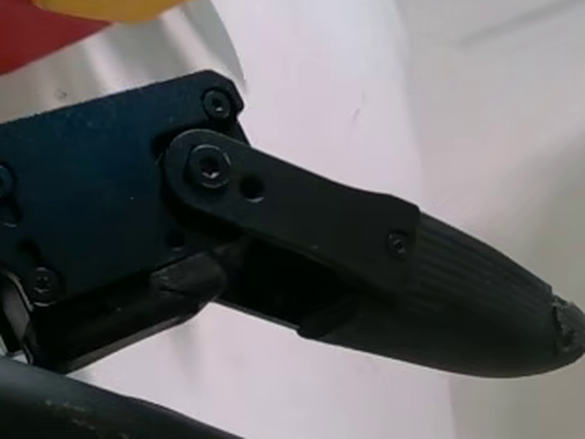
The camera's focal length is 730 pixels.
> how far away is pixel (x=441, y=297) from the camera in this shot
About 9.8 cm.
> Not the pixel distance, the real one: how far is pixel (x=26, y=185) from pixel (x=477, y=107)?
About 78.0 cm.
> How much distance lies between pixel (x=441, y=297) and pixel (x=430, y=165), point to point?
About 71.7 cm.
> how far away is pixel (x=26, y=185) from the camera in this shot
About 8.1 cm.
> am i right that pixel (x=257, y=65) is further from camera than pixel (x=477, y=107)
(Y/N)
N.
